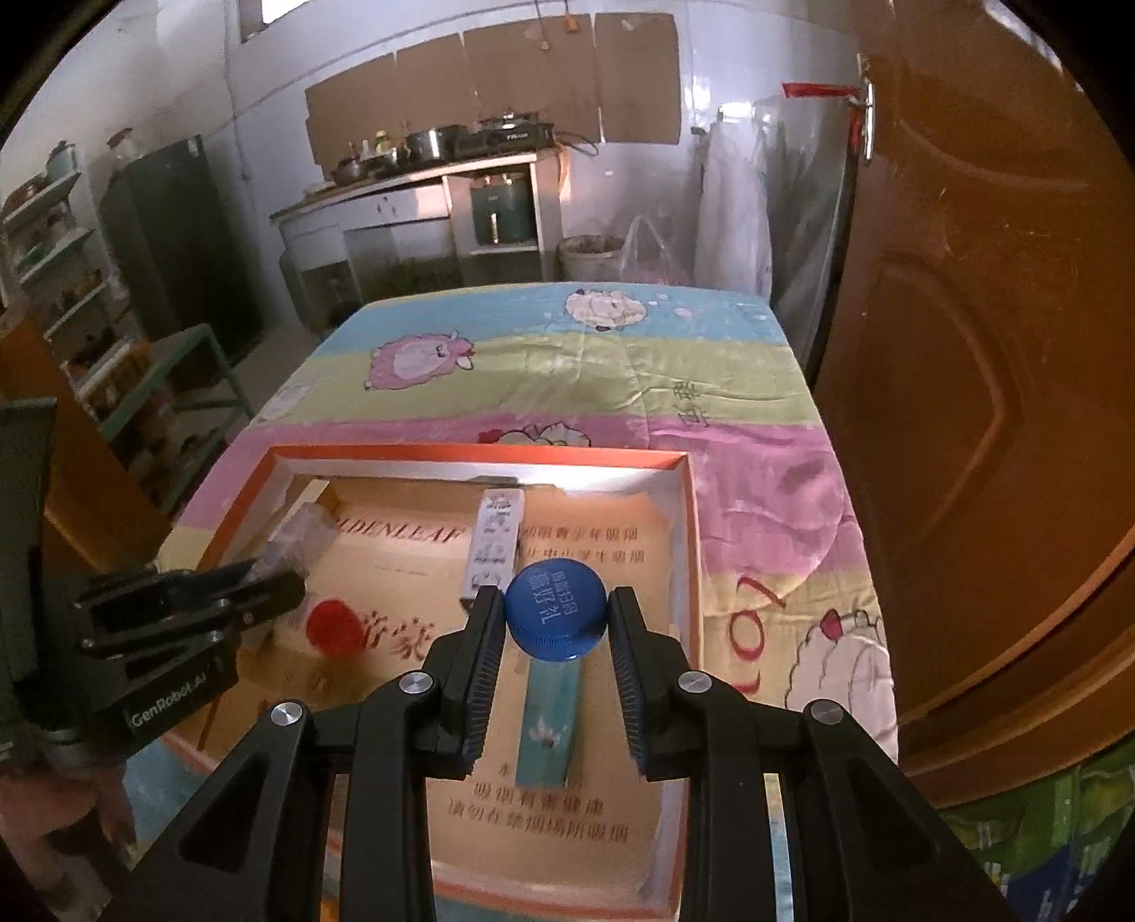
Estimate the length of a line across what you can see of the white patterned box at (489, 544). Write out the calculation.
Real size: about 2.6 cm
Opposite edges: (469, 541), (516, 550)
Apparent size = sqrt((516 - 469)^2 + (550 - 541)^2) = 48 px
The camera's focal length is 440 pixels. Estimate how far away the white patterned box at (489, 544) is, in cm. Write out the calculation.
Depth = focal length * real size / apparent size = 440 * 2.6 / 48 = 23.8 cm
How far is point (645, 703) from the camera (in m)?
0.075
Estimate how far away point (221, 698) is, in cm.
18.0
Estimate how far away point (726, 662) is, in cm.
18.7
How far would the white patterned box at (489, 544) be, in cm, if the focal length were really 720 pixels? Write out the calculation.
Depth = focal length * real size / apparent size = 720 * 2.6 / 48 = 39.0 cm
